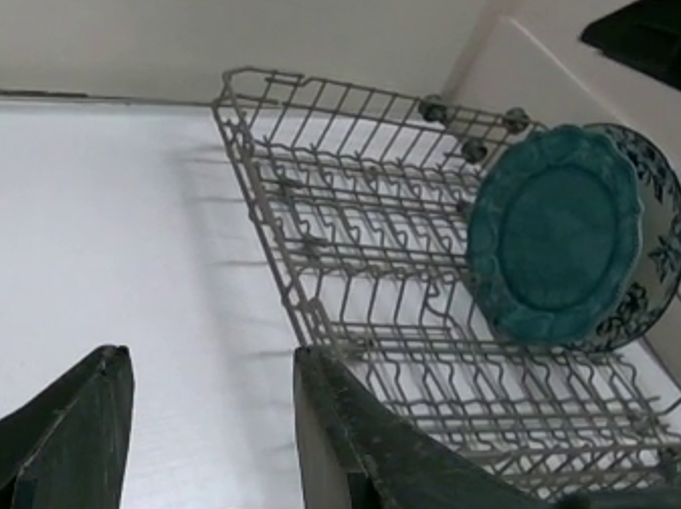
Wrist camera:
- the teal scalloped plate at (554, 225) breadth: 0.166 m
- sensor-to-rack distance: 0.877 m
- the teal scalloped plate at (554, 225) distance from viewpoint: 0.735 m
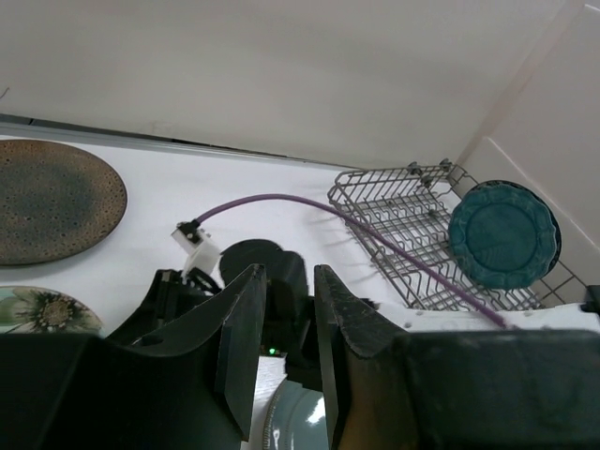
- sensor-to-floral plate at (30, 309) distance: 0.403 m
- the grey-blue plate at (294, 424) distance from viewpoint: 0.432 m
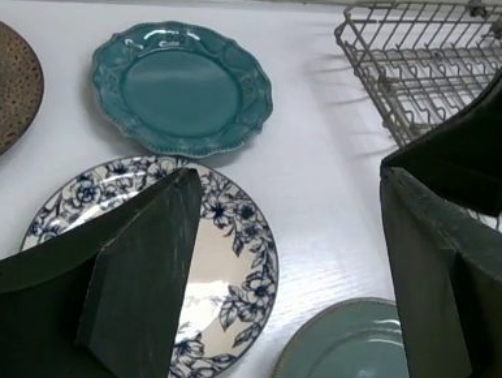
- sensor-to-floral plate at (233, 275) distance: 0.463 m
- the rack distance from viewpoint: 0.795 m
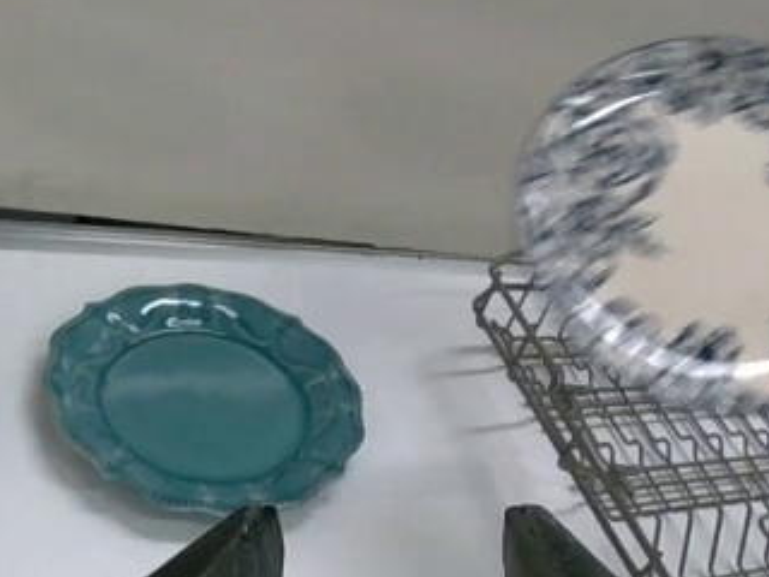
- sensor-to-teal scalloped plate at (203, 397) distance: 0.618 m
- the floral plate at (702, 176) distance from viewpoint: 0.511 m
